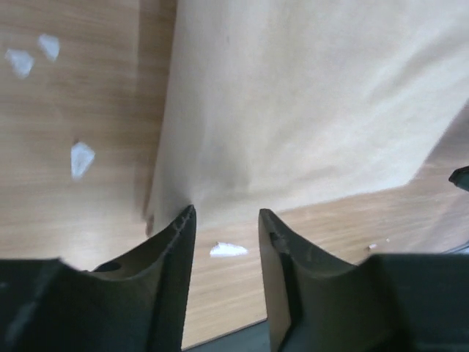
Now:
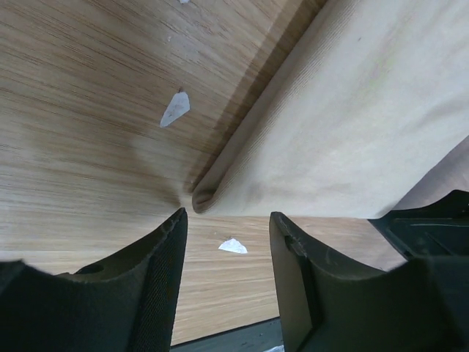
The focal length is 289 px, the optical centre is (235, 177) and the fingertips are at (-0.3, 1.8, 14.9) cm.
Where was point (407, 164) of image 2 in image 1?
[409, 125]
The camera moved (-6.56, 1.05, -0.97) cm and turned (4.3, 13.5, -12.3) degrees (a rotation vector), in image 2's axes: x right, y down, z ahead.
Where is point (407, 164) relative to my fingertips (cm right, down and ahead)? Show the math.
Same point in image 1: (409, 125)
Lens distortion: small
With the camera's turn undone = (409, 125) rotated by (-4.3, -13.5, 12.3) degrees = (330, 178)
Disparity in x = 330 − 407 = -77 px
Pixels from centre = 330 − 235 = 95 px
Depth = (focal length × move right − pixels from centre × move ahead) / disparity = (289 × (-6.56) − 95 × (-0.97)) / (-77) = (-1895.84 − (-92.15)) / (-77) = -1803.69 / (-77) = 23.4 cm
Right of the camera ≈ 14.1 cm
Down from the camera ≈ -1.1 cm
From the fingertips = (right, down, depth) − fingertips = (14.1, -1.1, 23.4) − (-0.3, 1.8, 14.9) = (14.4, -2.9, 8.5) cm
Between the fingers? no
